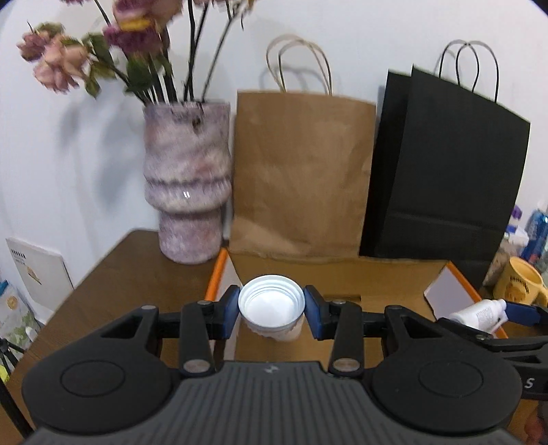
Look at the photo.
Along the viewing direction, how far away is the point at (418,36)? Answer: 0.284 m
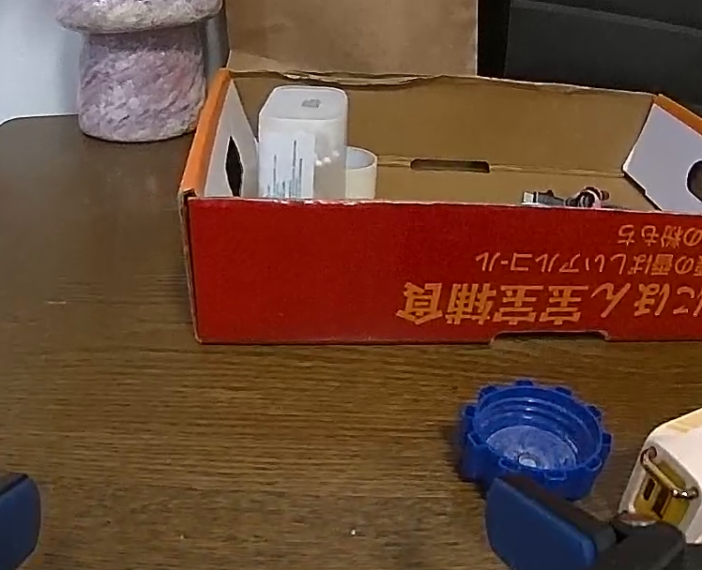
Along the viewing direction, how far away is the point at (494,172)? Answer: 0.506 m
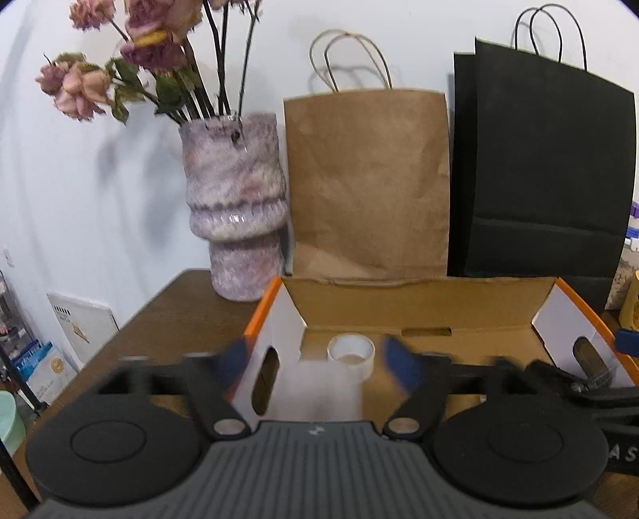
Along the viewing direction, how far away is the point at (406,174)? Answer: 0.323 m
